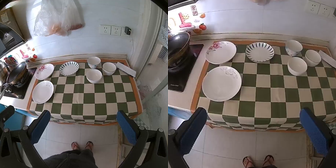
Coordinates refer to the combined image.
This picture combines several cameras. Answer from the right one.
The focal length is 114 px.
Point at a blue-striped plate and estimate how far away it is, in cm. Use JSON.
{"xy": [260, 52], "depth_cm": 72.6}
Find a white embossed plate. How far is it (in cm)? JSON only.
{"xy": [221, 83], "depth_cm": 58.8}
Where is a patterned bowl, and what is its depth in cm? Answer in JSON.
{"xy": [293, 47], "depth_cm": 70.1}
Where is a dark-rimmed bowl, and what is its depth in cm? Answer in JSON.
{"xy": [312, 57], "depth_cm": 67.0}
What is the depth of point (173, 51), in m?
0.67
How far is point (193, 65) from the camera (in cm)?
66.2
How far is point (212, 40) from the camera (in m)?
0.80
